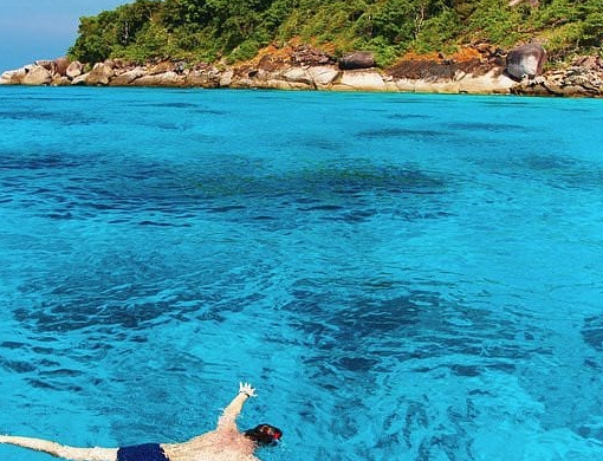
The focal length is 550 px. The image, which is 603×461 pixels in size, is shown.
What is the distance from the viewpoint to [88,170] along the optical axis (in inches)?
738

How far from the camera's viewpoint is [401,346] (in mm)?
7491

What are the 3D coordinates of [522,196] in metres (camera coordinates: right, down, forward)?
(6.15, -0.97, 15.57)

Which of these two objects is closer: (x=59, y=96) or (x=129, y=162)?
(x=129, y=162)

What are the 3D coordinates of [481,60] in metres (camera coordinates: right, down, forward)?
(19.88, -18.80, 60.09)

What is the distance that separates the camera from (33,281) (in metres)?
9.34

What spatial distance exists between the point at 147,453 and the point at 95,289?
14.7 ft

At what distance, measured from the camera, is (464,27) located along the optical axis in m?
65.1

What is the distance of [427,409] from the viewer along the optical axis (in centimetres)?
630

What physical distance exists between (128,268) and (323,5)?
7505cm

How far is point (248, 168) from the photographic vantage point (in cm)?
1911

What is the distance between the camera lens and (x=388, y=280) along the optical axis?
31.6 ft

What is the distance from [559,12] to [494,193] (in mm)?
56136

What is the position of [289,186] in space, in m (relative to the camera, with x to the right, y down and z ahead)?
(-0.39, -1.35, 16.50)

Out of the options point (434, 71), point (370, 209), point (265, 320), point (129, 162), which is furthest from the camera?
point (434, 71)

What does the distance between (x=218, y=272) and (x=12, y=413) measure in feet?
14.3

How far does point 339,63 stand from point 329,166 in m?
49.6

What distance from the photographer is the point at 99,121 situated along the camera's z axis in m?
35.4

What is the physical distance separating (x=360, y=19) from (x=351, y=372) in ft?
227

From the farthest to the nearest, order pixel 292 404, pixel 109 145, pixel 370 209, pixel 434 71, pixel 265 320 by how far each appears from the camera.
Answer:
1. pixel 434 71
2. pixel 109 145
3. pixel 370 209
4. pixel 265 320
5. pixel 292 404

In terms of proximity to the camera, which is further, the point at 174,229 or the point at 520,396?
the point at 174,229

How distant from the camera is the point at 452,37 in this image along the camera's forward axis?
64.9 m

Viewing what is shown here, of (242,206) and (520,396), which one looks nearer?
(520,396)
